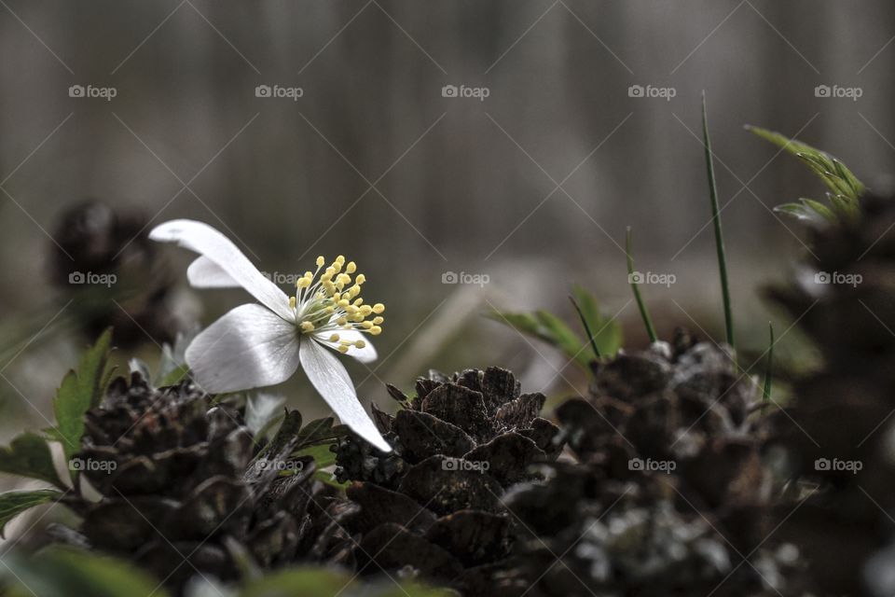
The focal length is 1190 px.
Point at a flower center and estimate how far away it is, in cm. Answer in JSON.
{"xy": [335, 304], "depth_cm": 14.6}
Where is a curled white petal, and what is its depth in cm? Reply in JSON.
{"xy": [224, 260], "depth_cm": 12.7}
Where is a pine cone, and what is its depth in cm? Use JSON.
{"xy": [444, 474], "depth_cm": 12.3}
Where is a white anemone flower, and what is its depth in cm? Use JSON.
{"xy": [280, 326], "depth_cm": 13.7}
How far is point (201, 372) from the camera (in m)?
0.121
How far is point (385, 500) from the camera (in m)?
0.122
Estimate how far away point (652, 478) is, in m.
0.106
